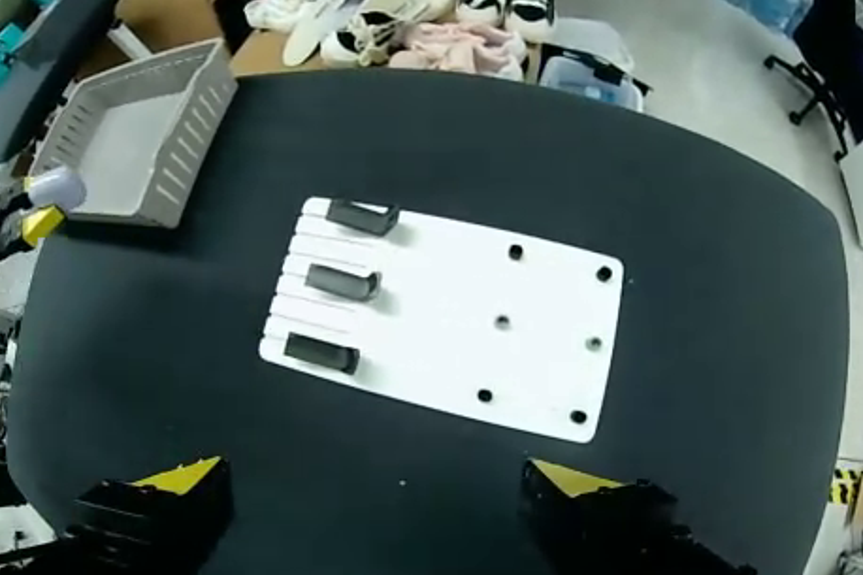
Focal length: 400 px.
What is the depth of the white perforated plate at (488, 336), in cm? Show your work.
Actual span ≈ 16.0 cm
Opposite edges: (424, 406), (466, 222)
Span in the image = sqrt((466 - 424)^2 + (406 - 222)^2) = 189 px
Depth = focal length * actual span / span in the image = 400 * 16.0 / 189 = 33.9 cm
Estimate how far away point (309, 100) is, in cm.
40.7
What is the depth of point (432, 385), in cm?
31.5
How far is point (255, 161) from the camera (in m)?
0.41
